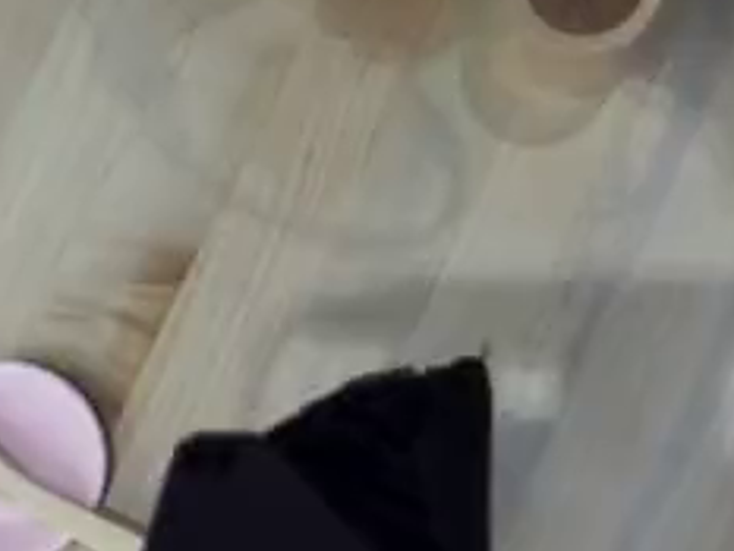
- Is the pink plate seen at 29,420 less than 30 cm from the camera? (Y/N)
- N.
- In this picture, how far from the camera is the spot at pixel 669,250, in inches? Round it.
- 18 in.
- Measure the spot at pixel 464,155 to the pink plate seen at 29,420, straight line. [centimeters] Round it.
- 20 cm.
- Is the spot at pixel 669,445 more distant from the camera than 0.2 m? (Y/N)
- Y.
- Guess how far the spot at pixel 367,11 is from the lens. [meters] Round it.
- 0.47 m.
